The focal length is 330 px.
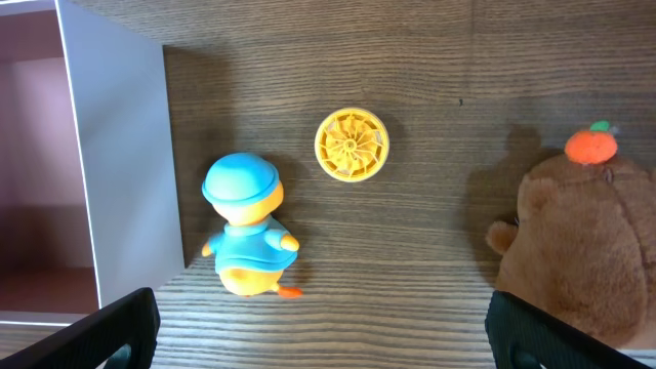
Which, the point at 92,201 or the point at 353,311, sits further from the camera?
the point at 353,311

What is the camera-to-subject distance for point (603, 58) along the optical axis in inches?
8.81

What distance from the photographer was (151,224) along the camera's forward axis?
0.247 meters

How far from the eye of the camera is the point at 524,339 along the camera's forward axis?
0.255 feet

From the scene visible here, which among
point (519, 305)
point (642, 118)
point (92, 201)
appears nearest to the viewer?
point (519, 305)

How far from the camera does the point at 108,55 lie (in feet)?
0.685

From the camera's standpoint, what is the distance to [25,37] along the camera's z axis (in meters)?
0.229

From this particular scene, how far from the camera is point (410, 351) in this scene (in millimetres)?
268

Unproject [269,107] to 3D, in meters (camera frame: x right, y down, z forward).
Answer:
(-0.044, -0.060, 0.260)

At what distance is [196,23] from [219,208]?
15.0 centimetres

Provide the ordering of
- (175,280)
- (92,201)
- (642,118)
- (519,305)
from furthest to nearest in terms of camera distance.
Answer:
(175,280)
(642,118)
(92,201)
(519,305)

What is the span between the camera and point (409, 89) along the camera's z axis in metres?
0.244

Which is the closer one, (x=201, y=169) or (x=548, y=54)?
(x=548, y=54)

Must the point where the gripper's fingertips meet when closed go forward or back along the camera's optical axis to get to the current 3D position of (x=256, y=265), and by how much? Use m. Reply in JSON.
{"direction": "forward", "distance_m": 0.136}

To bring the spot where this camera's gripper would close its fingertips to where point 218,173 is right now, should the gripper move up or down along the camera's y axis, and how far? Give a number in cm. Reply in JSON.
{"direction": "up", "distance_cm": 4.1}

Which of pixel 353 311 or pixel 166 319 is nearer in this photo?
pixel 353 311

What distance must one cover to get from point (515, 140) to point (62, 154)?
1.222 ft

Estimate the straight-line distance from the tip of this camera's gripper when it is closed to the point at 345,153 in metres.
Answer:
0.148

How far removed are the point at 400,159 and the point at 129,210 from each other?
0.195 metres

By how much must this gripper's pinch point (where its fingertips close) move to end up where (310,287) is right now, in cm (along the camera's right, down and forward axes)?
(-1.2, 5.1, 17.9)

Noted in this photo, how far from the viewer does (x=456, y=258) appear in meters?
0.254

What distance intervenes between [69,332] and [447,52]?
0.830 feet

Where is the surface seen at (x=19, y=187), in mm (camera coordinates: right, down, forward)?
(-278, 3, 300)

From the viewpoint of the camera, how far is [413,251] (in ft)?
0.846

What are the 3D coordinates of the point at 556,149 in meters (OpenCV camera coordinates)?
(0.164, -0.024, 0.234)

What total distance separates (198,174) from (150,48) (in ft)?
0.335

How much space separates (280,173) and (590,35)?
9.39 inches
